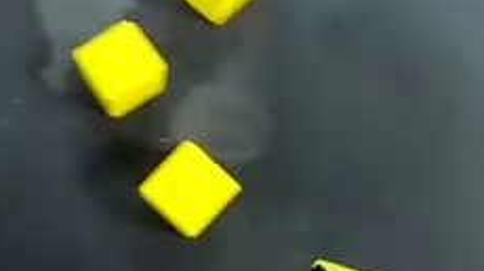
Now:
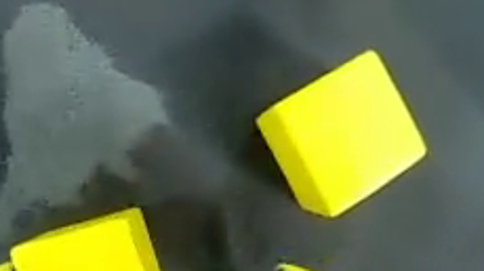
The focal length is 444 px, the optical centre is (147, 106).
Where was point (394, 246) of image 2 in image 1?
[279, 35]
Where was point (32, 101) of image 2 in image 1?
[60, 16]
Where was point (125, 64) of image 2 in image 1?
out of view
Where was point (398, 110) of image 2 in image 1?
out of view
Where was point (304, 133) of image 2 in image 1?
out of view
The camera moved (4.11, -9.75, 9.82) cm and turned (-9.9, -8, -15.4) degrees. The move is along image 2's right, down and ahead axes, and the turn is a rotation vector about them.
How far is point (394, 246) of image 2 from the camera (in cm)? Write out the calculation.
Match in image 1: (279, 35)
Lens distortion: too large to triangulate
Depth by eye ≈ 11.9 cm
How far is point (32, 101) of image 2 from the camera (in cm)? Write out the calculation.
Match in image 1: (60, 16)
Lens distortion: small
Without the rotation = (60, 16) rotated by (9.9, 8, 15.4) degrees = (158, -78)
Parallax in y = -78 − 101 = -179 px
Pixels from centre = -78 − 106 = -184 px
Depth = (focal length × move down − pixels from centre × move ahead) ÷ parallax = (444 × (-9.75) − (-184) × 9.82) ÷ (-179) = (-4329 − (-1806.88)) ÷ (-179) = -2522.12 ÷ (-179) = 14.1 cm
